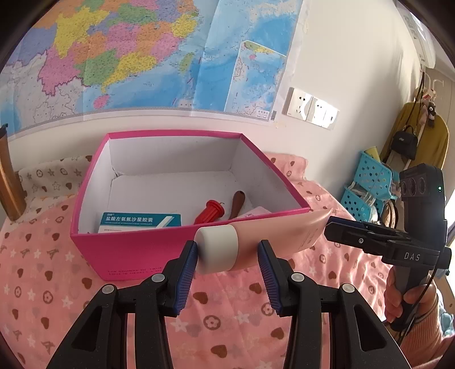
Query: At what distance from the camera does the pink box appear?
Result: 37.0 centimeters
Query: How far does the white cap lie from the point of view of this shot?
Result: 10.9 centimeters
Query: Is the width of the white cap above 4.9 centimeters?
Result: Nope
